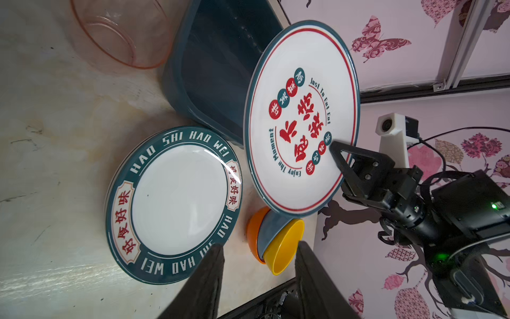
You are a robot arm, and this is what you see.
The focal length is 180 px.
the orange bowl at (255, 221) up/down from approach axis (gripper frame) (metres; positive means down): 0.20
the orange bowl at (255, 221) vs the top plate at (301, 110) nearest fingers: top plate
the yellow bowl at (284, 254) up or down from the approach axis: down
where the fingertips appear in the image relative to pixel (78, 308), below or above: above
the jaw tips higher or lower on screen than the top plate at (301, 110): lower
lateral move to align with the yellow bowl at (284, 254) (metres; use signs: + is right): 0.06
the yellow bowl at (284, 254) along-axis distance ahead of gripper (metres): 0.18
